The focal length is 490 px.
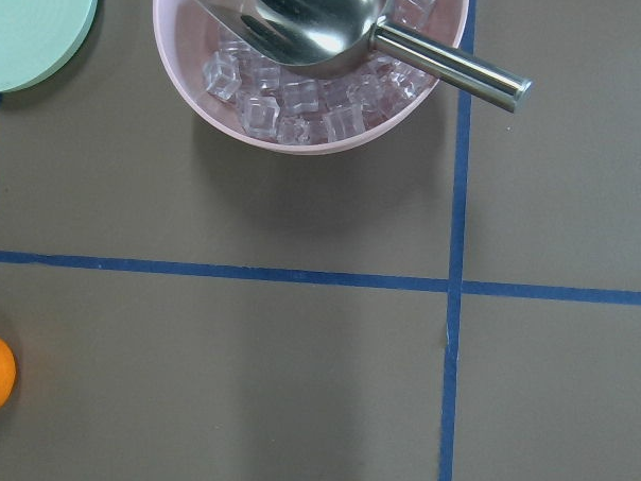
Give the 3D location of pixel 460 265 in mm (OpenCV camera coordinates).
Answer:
(108, 20, 379)

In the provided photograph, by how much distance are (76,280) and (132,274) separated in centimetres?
4.9

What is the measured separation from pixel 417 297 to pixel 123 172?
26.5 cm

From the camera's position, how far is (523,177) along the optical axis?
1.241 ft

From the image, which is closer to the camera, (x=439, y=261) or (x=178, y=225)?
(x=439, y=261)

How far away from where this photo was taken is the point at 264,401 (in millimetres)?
388

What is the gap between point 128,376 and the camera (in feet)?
1.322

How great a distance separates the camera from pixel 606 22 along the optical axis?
380 millimetres

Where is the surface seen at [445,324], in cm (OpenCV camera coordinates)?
(9.6, 6.5, 37.6)

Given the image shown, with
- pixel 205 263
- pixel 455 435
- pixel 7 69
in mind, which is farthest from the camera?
pixel 7 69

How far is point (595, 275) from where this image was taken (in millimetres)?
367

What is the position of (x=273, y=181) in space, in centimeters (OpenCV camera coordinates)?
(-3.9, -4.9, 40.2)

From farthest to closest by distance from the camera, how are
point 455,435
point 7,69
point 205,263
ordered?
point 7,69, point 205,263, point 455,435

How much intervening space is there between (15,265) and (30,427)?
135 millimetres

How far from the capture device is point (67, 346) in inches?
16.18

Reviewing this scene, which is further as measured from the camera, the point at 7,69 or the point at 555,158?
the point at 7,69

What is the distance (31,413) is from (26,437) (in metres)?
0.020

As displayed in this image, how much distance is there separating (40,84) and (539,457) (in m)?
0.511

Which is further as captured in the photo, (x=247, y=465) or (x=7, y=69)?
(x=7, y=69)

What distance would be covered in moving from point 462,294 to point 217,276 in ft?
0.641

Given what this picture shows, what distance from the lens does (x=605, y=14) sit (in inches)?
15.00

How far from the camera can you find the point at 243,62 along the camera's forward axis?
1.183 feet

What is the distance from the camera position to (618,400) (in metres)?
0.358
